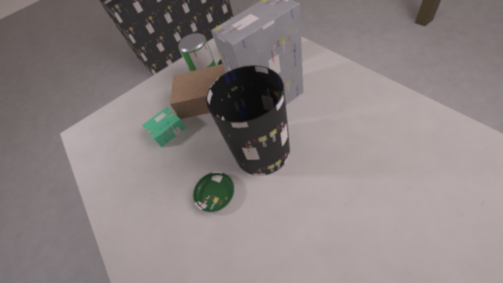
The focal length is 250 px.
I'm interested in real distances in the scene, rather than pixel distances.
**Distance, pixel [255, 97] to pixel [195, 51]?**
24.1 centimetres

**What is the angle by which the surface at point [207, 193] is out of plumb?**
90 degrees

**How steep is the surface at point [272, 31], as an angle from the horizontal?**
90 degrees

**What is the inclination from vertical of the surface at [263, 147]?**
1 degree

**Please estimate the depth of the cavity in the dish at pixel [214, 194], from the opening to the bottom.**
1.0 centimetres

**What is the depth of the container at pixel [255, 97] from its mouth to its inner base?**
17.2 centimetres

